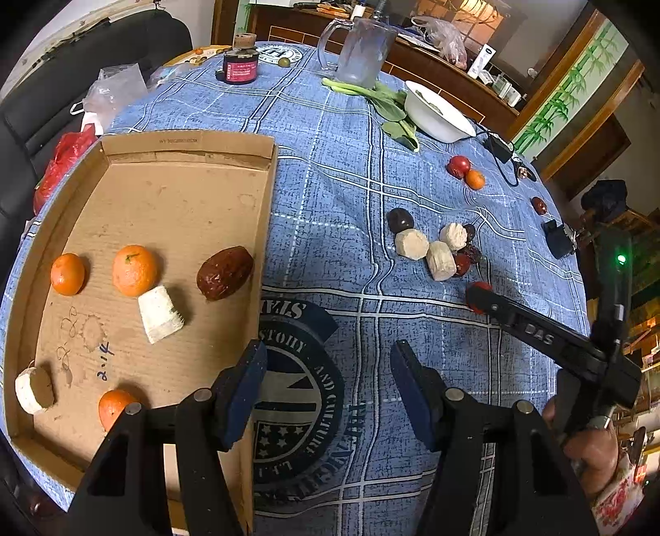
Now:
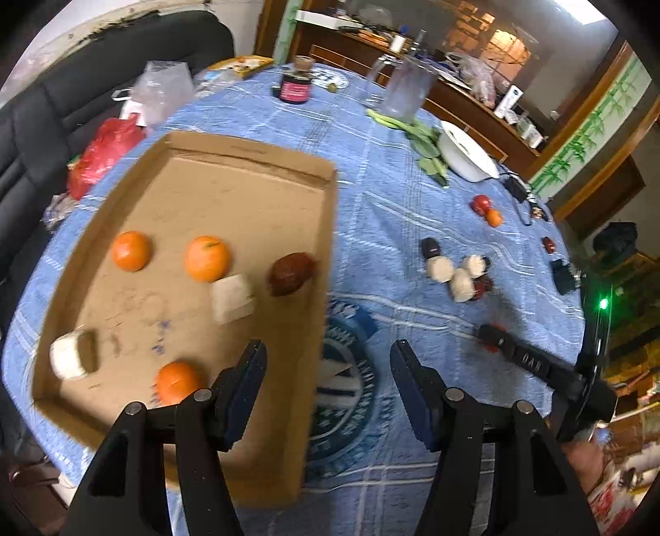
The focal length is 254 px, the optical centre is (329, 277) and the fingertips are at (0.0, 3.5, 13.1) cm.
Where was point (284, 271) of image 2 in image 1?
[210, 273]
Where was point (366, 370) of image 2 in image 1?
[326, 378]
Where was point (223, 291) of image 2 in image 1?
[145, 306]
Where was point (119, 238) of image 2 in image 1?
[56, 262]
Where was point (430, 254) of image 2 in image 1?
[399, 227]
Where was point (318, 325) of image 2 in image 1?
[256, 331]
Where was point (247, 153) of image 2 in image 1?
[178, 144]
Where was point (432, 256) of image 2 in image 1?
[402, 230]
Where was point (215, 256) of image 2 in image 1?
[138, 267]
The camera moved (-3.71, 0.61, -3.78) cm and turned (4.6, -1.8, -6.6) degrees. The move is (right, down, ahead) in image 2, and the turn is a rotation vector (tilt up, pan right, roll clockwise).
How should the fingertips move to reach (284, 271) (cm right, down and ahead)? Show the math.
Same point in image 1: (210, 273)
Lens distortion: too large to triangulate
Depth by eye ≈ 19.3 cm
Right of the camera = (x − centre x) × depth / focal length = (284 − 329) × 19.3 / 254 = -3.4 cm
Down from the camera = (y − centre y) × depth / focal length = (271 − 277) × 19.3 / 254 = -0.5 cm
Offset = (right, down, depth) − fingertips = (-3.4, -0.5, 19.3) − (0.0, 3.5, 13.1) = (-3.4, -4.0, 6.2) cm
Between the fingers? no
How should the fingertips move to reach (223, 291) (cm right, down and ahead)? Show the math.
Same point in image 1: (145, 306)
Lens distortion: too large to triangulate
Depth by eye ≈ 16.4 cm
Right of the camera ≈ -7.3 cm
Down from the camera ≈ 0.9 cm
Offset = (right, down, depth) − fingertips = (-7.3, 0.9, 16.4) − (0.0, 3.5, 13.1) = (-7.3, -2.6, 3.3) cm
Between the fingers? no
